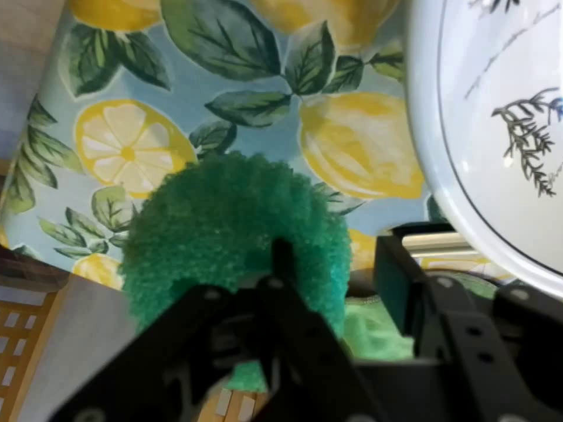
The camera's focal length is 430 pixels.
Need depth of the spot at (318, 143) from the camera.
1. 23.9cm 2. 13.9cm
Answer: 1.
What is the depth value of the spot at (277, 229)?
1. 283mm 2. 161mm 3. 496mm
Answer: 2.
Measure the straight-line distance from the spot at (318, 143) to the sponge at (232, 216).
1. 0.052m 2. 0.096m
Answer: 2.
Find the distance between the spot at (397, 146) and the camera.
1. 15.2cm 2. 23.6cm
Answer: 2.
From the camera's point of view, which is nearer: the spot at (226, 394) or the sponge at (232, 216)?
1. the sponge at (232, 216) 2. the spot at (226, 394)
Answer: 1.
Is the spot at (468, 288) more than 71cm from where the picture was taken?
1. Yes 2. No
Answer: 2.
